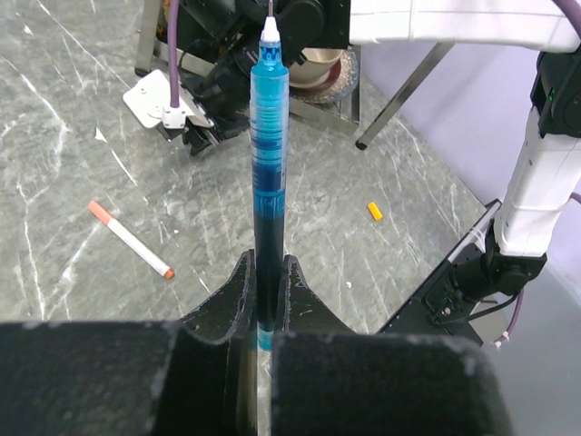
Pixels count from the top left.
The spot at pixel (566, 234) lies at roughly 71.5 centimetres from the camera.
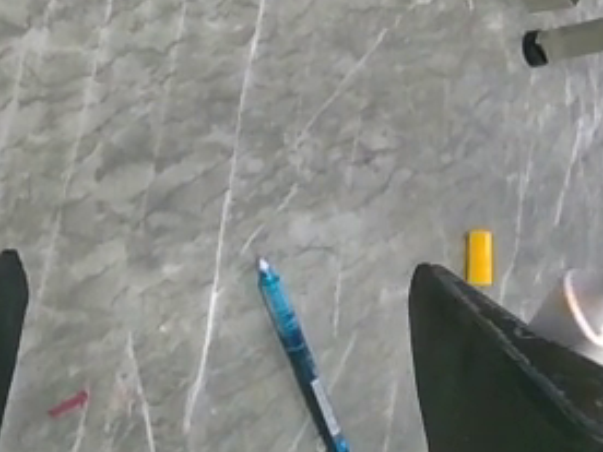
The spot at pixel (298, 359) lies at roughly 38.6 centimetres from the camera.
